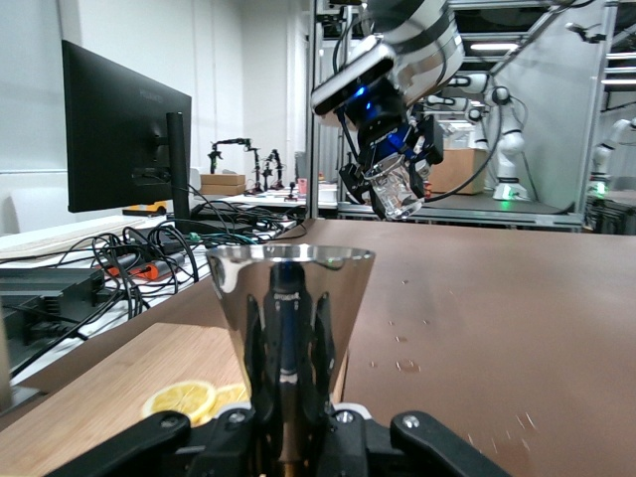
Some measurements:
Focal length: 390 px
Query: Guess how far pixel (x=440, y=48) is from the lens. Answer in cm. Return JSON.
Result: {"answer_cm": 43.4}
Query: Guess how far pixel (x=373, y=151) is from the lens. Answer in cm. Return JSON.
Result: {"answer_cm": 45.9}
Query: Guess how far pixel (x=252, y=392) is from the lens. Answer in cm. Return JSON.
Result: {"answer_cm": 10.5}
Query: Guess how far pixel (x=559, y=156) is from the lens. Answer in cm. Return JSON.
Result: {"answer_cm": 212.1}
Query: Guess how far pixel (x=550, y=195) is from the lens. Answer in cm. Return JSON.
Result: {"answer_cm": 222.8}
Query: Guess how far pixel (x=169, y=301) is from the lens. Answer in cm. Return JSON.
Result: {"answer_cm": 58.6}
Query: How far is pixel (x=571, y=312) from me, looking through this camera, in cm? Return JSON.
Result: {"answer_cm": 57.8}
